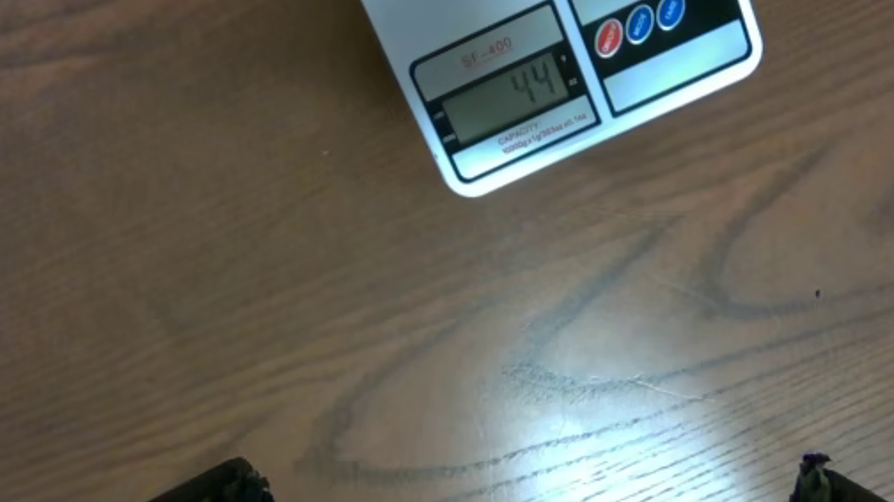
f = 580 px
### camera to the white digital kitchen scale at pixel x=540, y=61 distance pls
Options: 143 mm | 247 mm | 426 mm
247 mm

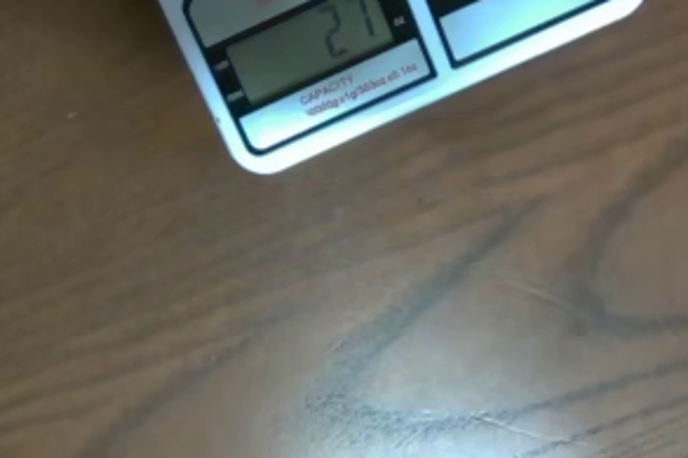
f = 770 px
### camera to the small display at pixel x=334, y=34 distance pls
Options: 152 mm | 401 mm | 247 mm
247 mm

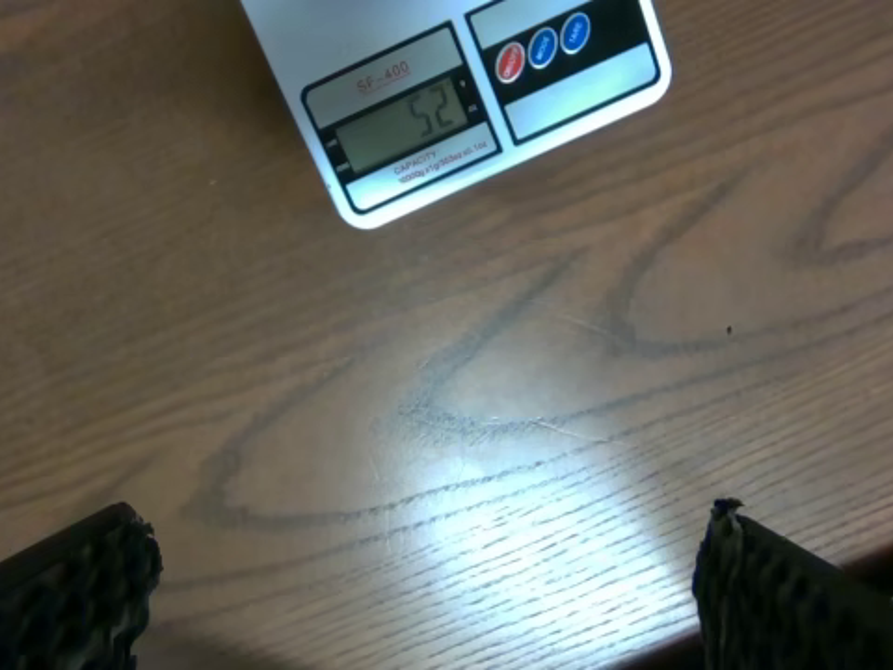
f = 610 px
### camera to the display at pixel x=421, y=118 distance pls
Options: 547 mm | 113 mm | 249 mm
249 mm

